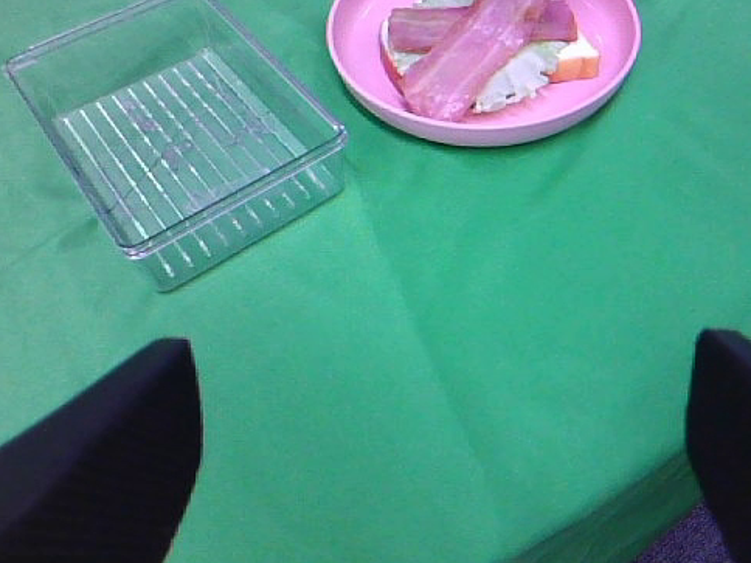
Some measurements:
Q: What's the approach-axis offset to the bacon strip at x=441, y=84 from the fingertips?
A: The bacon strip at x=441, y=84: 14.8 inches.
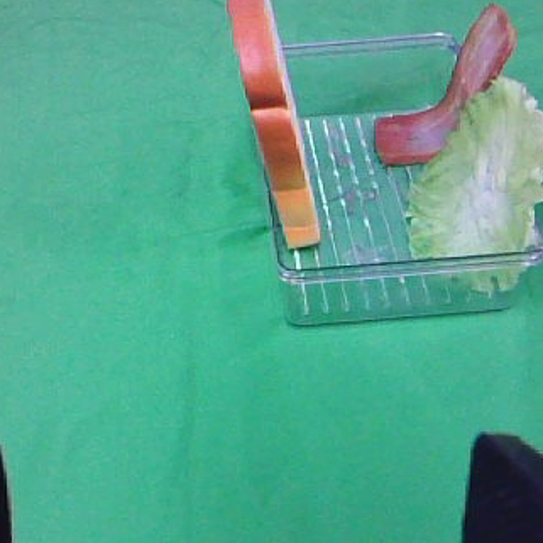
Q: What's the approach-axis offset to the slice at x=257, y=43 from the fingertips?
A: The slice at x=257, y=43: 10.4 inches.
